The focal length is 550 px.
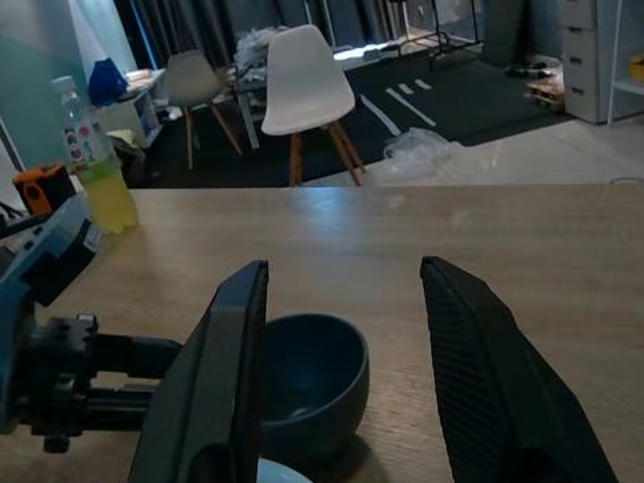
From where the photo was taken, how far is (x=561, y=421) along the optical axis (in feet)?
0.23

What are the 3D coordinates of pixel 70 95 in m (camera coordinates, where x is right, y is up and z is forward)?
(-0.318, 0.184, 0.662)

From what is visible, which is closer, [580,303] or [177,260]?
[580,303]

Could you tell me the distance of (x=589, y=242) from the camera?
1.471 ft

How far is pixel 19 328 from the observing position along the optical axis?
0.28 m

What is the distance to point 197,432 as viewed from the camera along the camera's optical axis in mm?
68

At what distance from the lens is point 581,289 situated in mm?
402

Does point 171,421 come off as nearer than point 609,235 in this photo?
Yes

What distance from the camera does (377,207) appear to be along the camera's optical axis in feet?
1.95

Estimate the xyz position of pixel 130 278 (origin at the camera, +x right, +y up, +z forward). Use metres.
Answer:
(-0.207, -0.040, 0.586)

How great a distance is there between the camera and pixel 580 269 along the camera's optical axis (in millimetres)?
422

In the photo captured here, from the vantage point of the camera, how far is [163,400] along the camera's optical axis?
0.07 meters

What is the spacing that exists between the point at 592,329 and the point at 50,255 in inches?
12.99

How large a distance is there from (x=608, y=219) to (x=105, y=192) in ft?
1.88

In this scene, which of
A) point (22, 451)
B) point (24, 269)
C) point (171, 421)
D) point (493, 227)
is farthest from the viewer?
point (493, 227)

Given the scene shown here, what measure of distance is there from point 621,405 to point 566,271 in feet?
0.44

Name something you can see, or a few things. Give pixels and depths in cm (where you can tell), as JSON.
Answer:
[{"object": "drink bottle", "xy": [105, 172], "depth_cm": 69.2}, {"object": "cup", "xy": [313, 388]}]

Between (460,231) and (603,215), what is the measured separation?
4.55 inches
